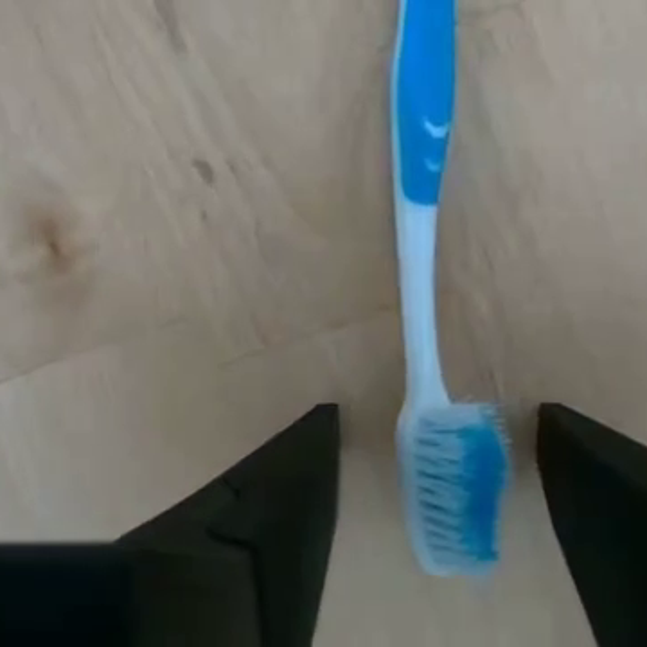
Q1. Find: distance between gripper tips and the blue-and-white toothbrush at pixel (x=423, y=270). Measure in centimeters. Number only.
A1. 3.2

